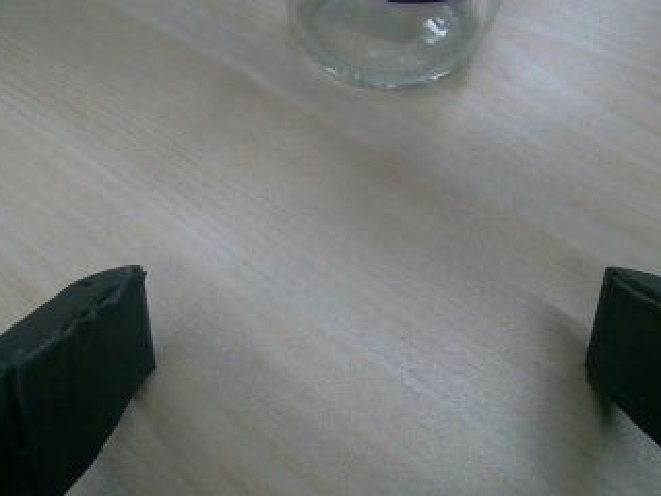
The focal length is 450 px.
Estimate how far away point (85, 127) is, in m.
0.13
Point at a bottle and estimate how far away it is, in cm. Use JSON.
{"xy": [389, 44], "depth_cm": 14.1}
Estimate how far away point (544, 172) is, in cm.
12.1
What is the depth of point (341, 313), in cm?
10.3
